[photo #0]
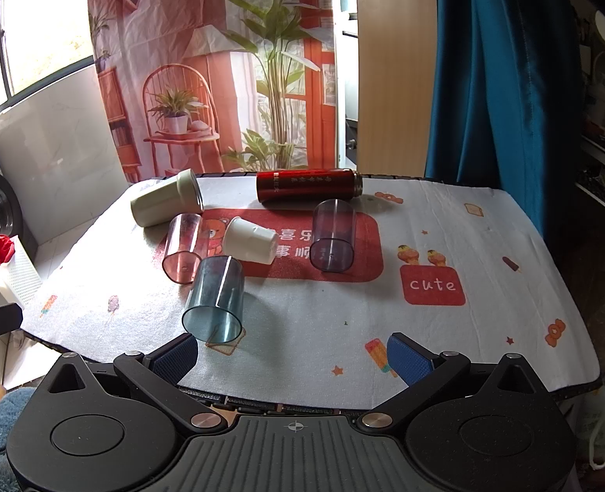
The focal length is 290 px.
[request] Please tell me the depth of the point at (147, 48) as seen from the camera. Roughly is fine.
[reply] 913 millimetres
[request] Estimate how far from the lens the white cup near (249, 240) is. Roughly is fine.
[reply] 402 millimetres
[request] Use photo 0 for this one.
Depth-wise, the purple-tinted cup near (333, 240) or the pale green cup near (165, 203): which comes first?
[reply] the purple-tinted cup
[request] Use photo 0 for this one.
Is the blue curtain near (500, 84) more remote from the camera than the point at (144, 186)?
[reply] no
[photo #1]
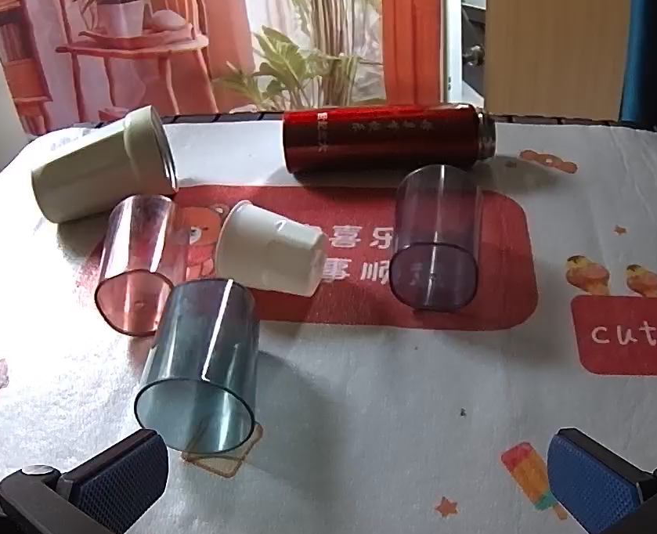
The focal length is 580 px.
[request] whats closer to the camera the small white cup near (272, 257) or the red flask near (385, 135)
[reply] the small white cup
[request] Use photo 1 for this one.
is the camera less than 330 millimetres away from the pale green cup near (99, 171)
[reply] no
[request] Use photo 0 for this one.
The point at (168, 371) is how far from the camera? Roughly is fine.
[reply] 96 millimetres
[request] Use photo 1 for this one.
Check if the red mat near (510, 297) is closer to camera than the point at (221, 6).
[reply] yes
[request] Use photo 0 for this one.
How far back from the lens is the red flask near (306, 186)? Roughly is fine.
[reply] 530 millimetres
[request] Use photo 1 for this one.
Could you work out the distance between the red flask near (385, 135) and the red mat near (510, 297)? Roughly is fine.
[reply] 199 millimetres
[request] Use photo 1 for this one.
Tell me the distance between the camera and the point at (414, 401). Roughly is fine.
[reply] 352 millimetres
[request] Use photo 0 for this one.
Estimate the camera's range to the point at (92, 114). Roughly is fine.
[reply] 1268 millimetres
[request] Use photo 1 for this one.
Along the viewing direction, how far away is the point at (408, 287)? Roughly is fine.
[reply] 401 millimetres
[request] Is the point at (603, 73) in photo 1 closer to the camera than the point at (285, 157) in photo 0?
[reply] yes
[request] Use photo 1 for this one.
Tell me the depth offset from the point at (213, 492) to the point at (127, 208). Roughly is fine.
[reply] 118 millimetres
